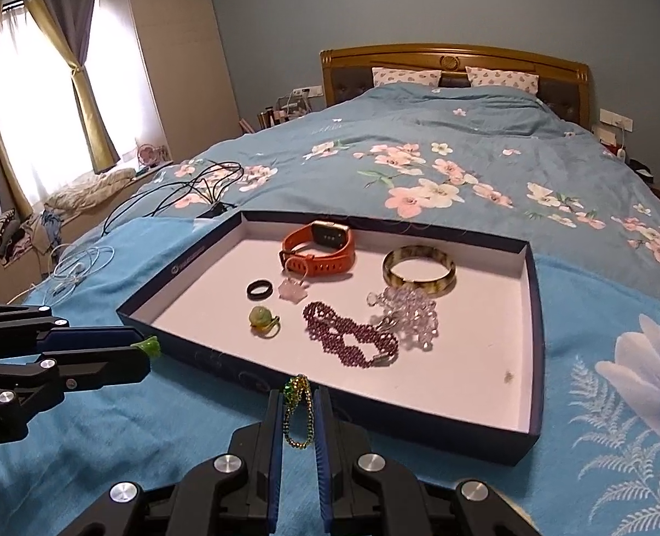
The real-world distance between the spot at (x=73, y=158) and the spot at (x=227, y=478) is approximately 275 centimeters.
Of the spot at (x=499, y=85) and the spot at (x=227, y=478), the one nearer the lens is the spot at (x=227, y=478).
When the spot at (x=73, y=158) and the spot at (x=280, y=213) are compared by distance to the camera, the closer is the spot at (x=280, y=213).
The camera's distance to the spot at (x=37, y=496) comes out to 12 centimeters.
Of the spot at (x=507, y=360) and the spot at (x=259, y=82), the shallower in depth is the spot at (x=507, y=360).
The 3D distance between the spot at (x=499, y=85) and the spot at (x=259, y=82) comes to 188 centimeters.
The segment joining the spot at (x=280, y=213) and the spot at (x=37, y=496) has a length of 34 centimeters.
